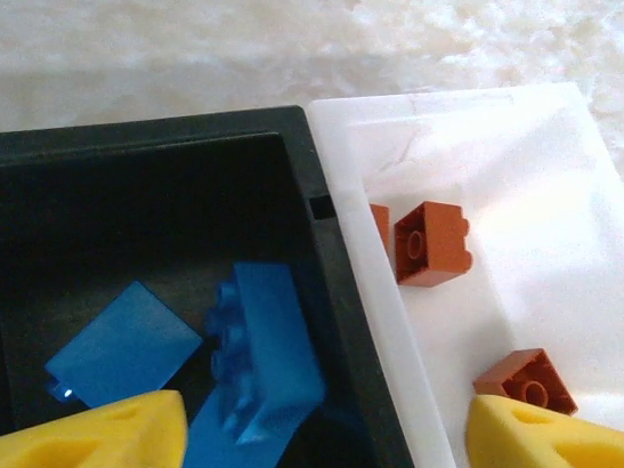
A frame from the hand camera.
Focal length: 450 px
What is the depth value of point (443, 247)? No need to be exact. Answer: That's 19 cm.
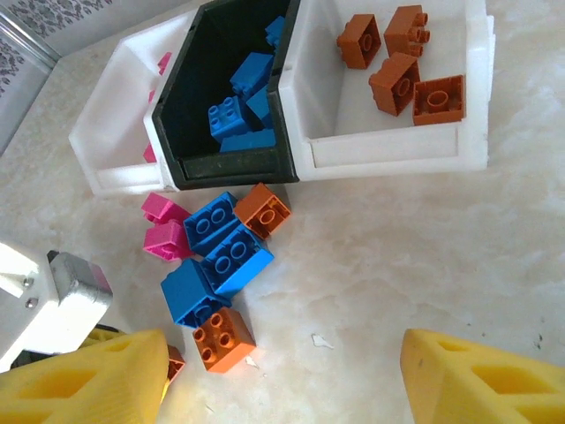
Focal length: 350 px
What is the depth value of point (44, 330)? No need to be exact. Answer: That's 17 cm.
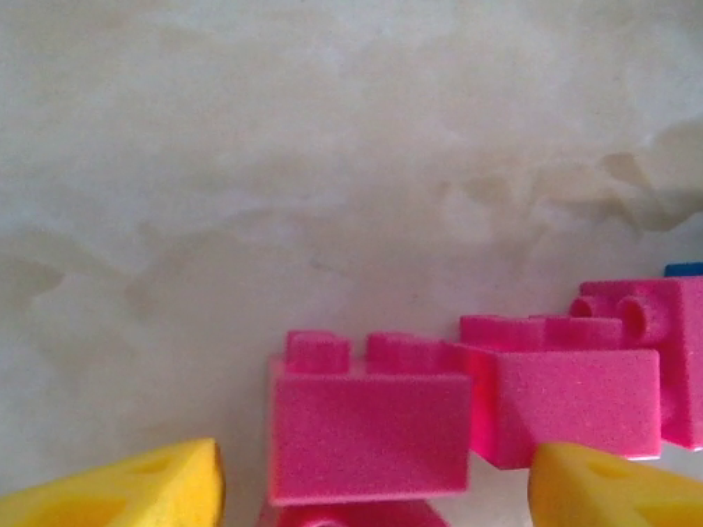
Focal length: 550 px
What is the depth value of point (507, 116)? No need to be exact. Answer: That's 13 cm.
